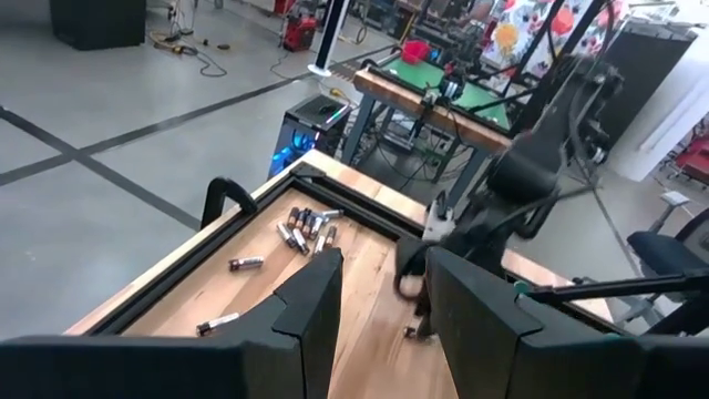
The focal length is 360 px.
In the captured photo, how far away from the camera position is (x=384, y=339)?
1.686 ft

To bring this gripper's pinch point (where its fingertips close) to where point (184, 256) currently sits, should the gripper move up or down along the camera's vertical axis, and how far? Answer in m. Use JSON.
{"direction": "down", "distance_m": 0.055}

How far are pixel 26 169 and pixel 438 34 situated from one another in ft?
8.073

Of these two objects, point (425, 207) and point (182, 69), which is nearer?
point (425, 207)

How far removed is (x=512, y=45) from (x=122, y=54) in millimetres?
3451

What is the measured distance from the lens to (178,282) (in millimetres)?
468

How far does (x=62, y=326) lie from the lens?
1.166 metres

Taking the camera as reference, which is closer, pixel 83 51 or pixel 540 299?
pixel 540 299

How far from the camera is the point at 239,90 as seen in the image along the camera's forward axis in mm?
3095

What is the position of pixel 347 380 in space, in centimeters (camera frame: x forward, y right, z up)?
(44.4, -1.2, -22.1)

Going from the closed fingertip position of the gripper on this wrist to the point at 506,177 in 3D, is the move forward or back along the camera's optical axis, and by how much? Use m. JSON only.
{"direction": "forward", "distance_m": 0.278}

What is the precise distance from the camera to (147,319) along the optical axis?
0.416 m

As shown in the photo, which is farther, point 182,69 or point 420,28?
point 182,69

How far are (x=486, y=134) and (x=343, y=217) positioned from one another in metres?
1.074

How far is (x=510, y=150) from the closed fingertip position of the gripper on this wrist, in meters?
0.338

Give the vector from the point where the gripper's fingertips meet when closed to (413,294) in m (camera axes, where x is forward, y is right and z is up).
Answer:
(0.490, 0.085, -0.134)

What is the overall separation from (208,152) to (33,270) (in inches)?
44.34

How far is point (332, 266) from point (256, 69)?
12.786ft

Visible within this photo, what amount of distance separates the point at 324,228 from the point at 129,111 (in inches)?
87.87

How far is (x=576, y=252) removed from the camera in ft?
9.245

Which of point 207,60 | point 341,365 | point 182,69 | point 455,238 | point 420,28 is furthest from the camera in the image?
point 207,60

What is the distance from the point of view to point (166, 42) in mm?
3348

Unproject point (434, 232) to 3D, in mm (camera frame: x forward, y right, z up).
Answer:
(737, 160, -61)

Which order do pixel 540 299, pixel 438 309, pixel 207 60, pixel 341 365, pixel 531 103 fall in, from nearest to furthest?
pixel 438 309
pixel 341 365
pixel 540 299
pixel 531 103
pixel 207 60

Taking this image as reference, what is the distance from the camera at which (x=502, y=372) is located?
0.065 metres

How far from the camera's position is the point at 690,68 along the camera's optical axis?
382.5cm

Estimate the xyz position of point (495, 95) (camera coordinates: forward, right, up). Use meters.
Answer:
(2.114, 0.822, 0.630)
